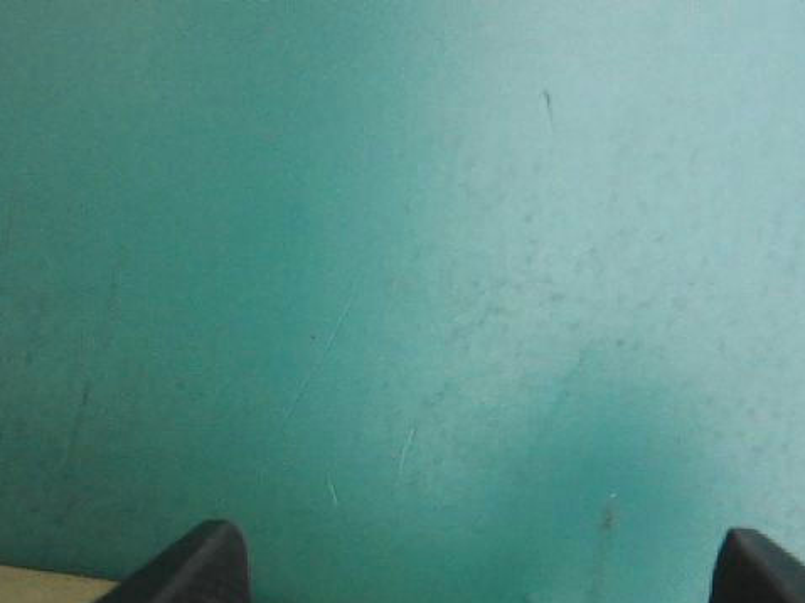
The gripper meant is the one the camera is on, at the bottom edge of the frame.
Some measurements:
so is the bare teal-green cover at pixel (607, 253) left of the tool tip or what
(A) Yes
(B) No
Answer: B
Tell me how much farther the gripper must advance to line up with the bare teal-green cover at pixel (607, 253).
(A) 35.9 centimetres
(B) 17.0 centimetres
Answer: B
